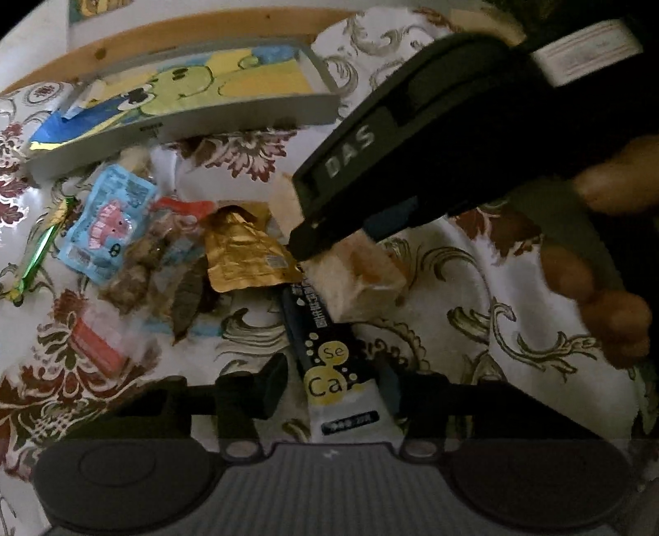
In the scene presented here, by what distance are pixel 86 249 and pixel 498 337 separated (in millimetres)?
297

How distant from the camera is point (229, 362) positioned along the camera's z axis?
15.7 centimetres

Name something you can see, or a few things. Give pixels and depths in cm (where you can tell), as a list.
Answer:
- bare wood rail [177, 36]
- gold pouch [242, 251]: 20.4 cm

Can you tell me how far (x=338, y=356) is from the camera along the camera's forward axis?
0.511ft

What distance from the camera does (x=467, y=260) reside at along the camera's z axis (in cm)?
17.7

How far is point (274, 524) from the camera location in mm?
39

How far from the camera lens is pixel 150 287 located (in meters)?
0.177

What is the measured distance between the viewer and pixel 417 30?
0.261 meters

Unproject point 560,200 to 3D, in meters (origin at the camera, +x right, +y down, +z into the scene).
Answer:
(0.069, -0.026, 0.070)

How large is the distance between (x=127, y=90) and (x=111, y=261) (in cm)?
32.0

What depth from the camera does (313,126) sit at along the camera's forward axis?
0.880 ft

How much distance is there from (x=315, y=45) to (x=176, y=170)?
0.305 metres

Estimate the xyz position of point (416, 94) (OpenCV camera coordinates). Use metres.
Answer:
(0.020, -0.045, 0.060)

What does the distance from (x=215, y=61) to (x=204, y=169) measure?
266 millimetres

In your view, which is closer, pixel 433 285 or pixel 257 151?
pixel 433 285

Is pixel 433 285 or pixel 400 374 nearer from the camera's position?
pixel 400 374

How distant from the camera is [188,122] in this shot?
22.7 cm

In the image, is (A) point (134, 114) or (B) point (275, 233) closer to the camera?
(B) point (275, 233)
